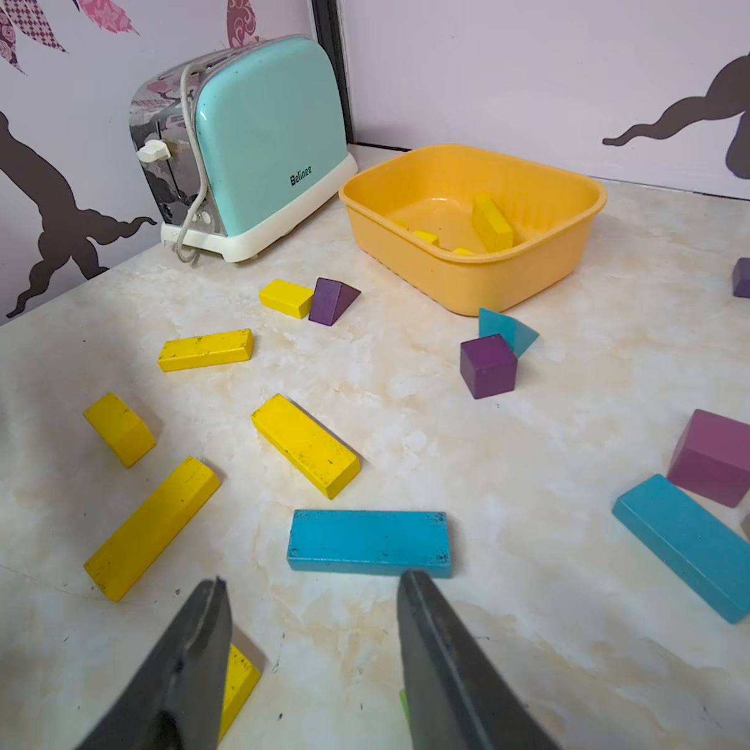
Which is closer to the end-of-arm tool, the yellow bar located at (222, 347) or the yellow block located at (125, 555)?
Answer: the yellow block
gripper pushed 51 millimetres where it points... still short of the blue bar located at (380, 542)? Return a boolean.
Answer: true
Is the blue bar located at (380, 542) left or right of the gripper, and by how much, in millimeters?
Answer: right by 36 millimetres
